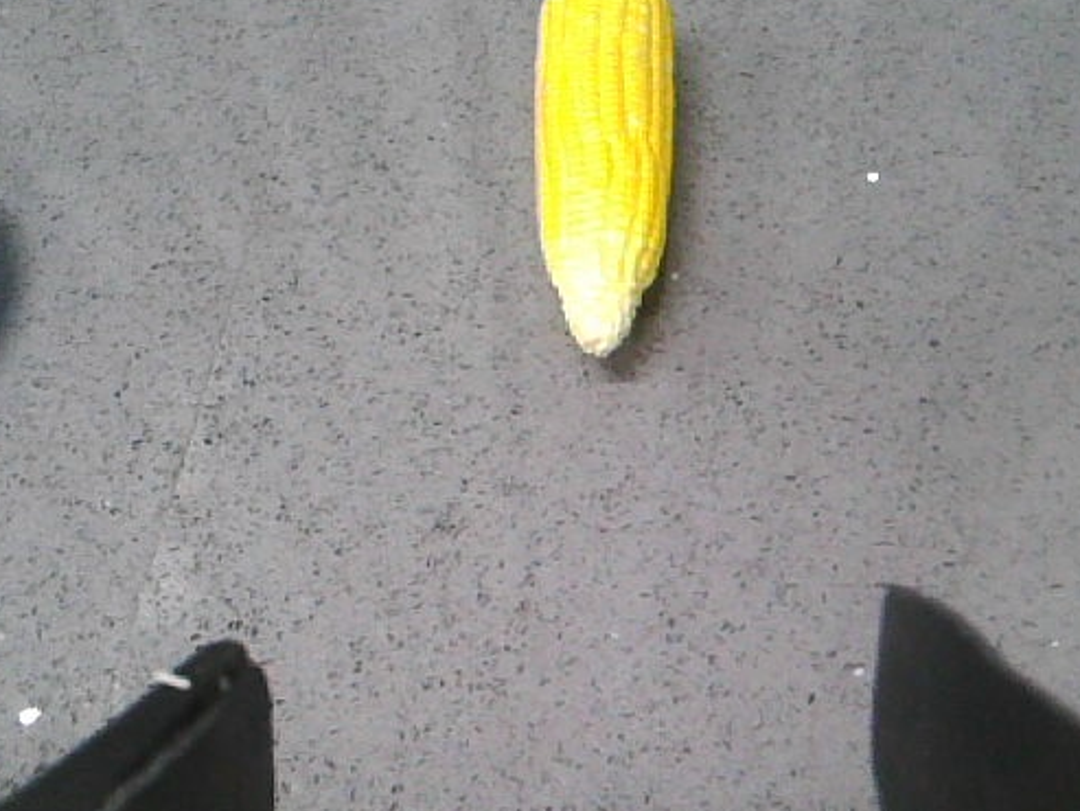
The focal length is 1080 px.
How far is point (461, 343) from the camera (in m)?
0.360
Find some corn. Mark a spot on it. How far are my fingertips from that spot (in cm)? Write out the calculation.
Where the fingertips would meet: pixel (585, 711), depth ~ 11.7 cm
Corn: pixel (605, 14), depth ~ 38.8 cm
Forward = object depth - fingertip depth = 38.8 - 11.7 = 27.1 cm
Right of the fingertips ~ 1.4 cm
Down from the fingertips ~ -17.6 cm
Distance = sqrt(forward**2 + right**2 + down**2) = sqrt(27.1**2 + 1.4**2 + (-17.6)**2) = 32.3 cm
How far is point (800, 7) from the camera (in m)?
0.466
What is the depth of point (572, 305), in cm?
33.4
